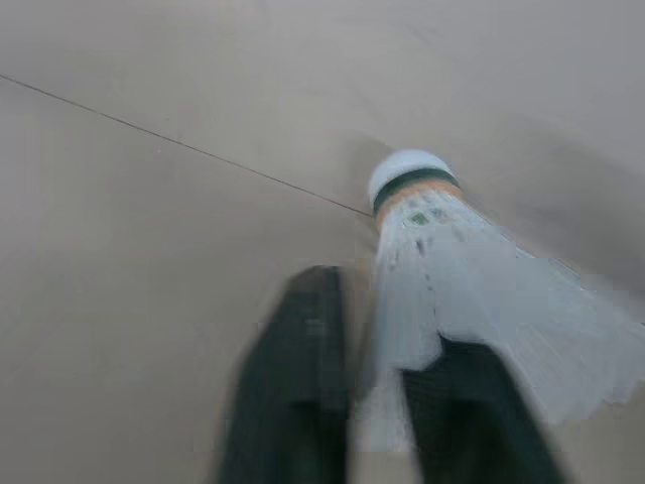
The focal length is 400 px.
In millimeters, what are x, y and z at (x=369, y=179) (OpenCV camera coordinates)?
(14, -19, 122)

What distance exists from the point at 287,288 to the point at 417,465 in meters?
0.042

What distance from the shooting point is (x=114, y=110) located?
10.9 cm

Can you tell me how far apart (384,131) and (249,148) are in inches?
1.73

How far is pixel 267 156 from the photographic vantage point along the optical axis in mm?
115

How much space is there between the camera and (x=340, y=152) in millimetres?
122

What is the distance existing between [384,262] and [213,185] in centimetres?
5.3

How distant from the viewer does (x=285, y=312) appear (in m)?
0.068

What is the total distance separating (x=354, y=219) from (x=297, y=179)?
0.86 inches

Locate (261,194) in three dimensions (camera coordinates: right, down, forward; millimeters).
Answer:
(-19, -14, 116)

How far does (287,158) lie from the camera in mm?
117

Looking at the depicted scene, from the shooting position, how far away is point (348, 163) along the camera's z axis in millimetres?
121

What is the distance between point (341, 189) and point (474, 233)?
0.040 m

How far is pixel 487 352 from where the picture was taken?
0.065m

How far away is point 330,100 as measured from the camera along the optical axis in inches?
4.93

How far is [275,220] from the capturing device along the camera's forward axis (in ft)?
0.375

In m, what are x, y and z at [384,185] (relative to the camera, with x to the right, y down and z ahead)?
(0.017, -0.017, 0.115)
